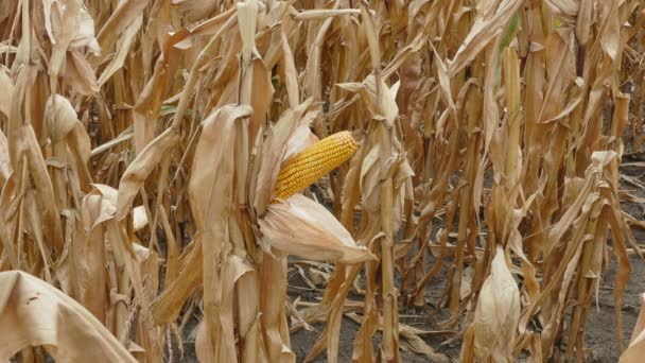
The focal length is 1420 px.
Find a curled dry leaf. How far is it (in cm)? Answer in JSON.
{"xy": [310, 232], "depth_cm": 205.5}
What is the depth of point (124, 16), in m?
2.419
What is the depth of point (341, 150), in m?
2.072
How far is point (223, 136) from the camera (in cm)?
197.2
